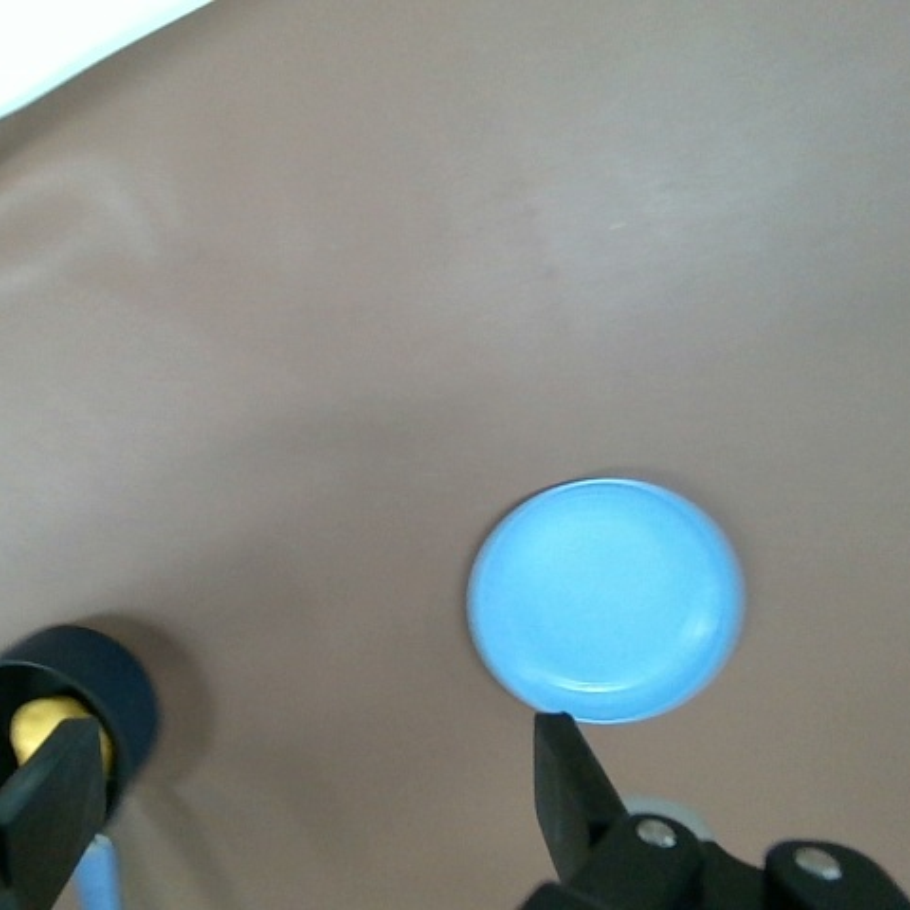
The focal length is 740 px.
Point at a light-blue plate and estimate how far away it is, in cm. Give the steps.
Position in the image: (603, 592)
Endpoints: (469, 600), (742, 600)
Size in pixels = 742 - 469 = 273 px
Physical size ≈ 20.4 cm
Distance from the camera = focal length * physical size / size in pixels = 740 * 20.4 / 273 = 55.3 cm
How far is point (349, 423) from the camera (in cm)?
58.5
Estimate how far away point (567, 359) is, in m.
0.55
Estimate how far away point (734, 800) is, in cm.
59.9
